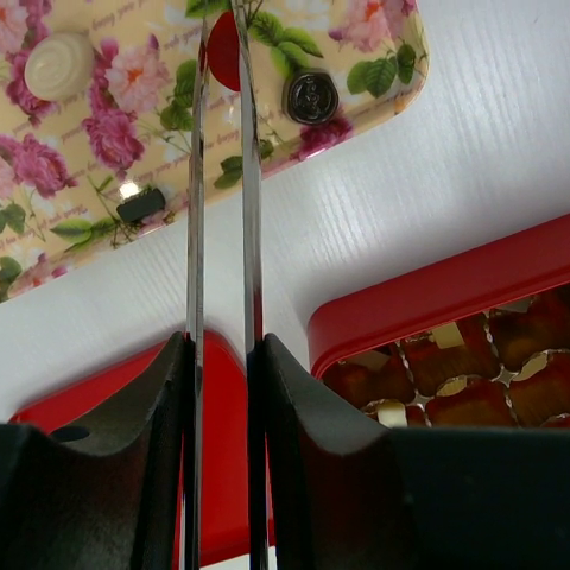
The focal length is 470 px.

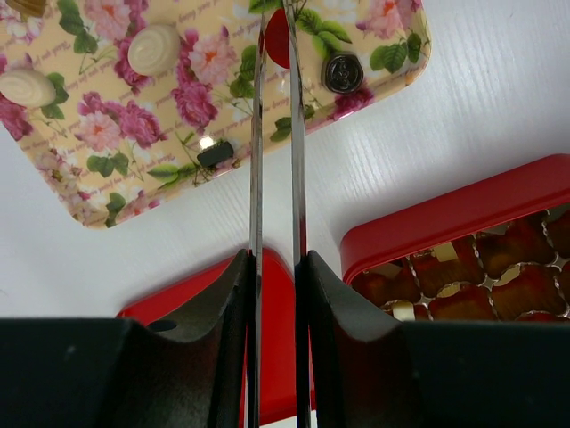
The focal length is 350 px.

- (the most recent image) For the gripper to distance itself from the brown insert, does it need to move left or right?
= left
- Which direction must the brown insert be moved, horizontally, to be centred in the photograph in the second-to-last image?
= left
